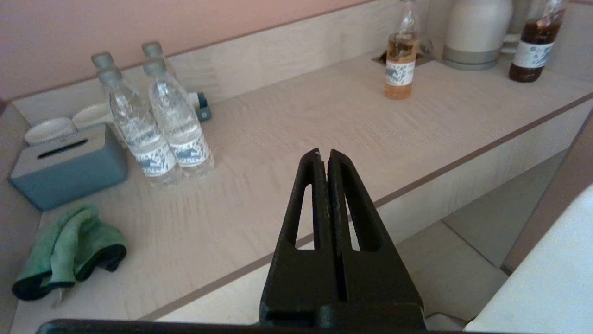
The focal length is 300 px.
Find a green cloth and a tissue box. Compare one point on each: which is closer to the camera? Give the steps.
Green cloth: at (79, 245), depth ≈ 44.3 cm
Tissue box: at (68, 167), depth ≈ 54.1 cm
Comparison: 44.3 < 54.1
Closer: green cloth
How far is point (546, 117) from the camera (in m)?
0.612
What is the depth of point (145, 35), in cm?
67.8
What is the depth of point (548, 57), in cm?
72.8
